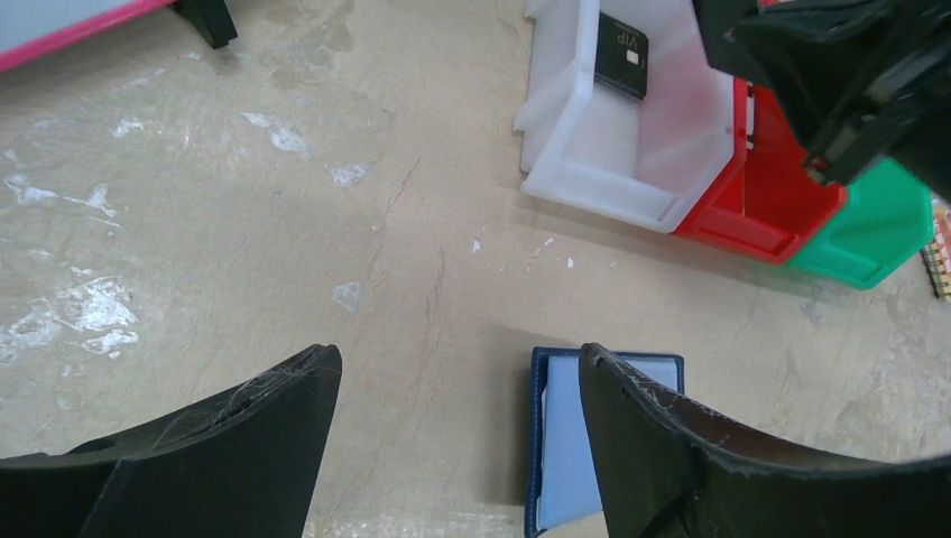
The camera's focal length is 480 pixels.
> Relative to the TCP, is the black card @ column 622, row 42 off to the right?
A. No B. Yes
B
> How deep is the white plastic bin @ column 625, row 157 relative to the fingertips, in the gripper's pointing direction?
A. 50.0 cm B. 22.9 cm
B
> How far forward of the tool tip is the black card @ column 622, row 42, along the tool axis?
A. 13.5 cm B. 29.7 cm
B
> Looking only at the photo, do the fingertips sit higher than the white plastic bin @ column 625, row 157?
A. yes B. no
B
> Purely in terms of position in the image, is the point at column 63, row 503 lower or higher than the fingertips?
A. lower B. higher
A
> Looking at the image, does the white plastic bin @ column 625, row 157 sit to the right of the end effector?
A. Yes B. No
A
